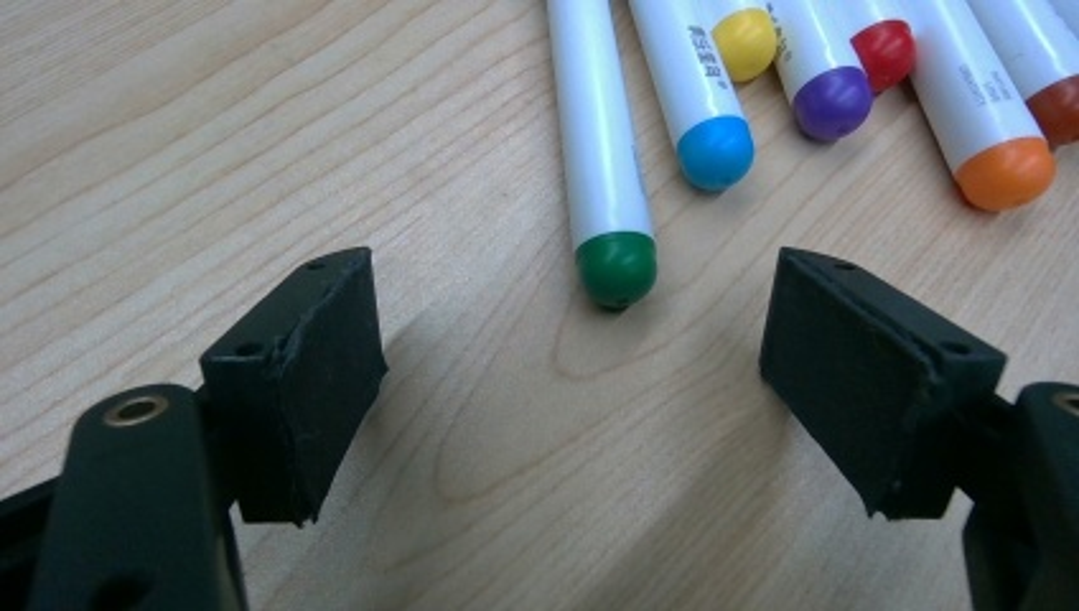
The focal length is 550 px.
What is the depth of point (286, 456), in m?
0.063
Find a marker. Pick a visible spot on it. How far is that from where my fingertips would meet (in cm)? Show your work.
Where the fingertips would meet: at (563, 281), depth ≈ 10.8 cm
Marker: at (604, 192), depth ≈ 10.2 cm
Ahead = object depth - fingertip depth = 10.2 - 10.8 = -0.6 cm
Right of the fingertips ≈ 0.7 cm
Down from the fingertips ≈ -1.6 cm
Total distance = √(ahead² + right² + down²) = √((-0.6)² + 0.7² + (-1.6)²) = 1.8 cm
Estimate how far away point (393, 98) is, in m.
0.130
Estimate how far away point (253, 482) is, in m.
0.064
